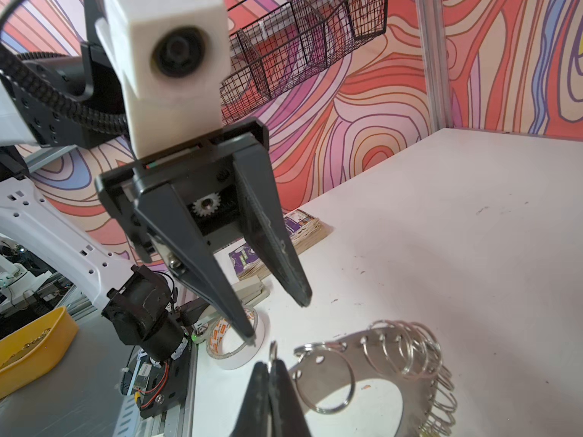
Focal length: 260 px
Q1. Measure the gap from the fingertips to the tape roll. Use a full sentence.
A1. Distance from the claw tips to the tape roll is estimated at 300 millimeters.

